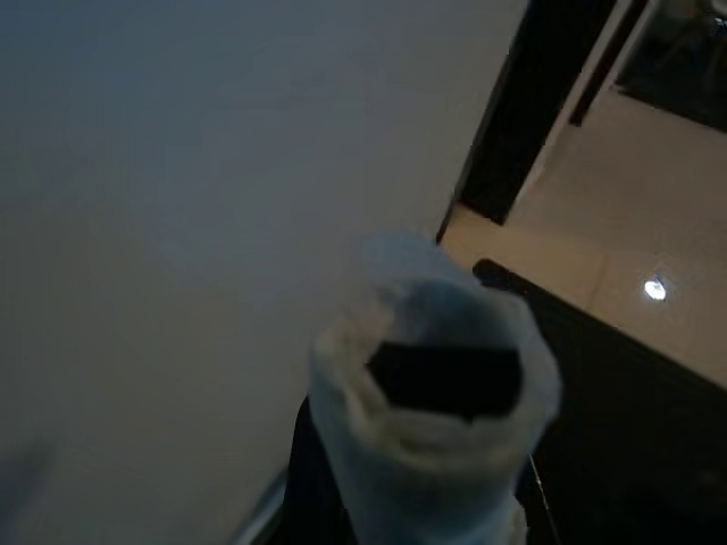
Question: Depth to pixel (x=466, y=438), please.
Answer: About 84 mm.

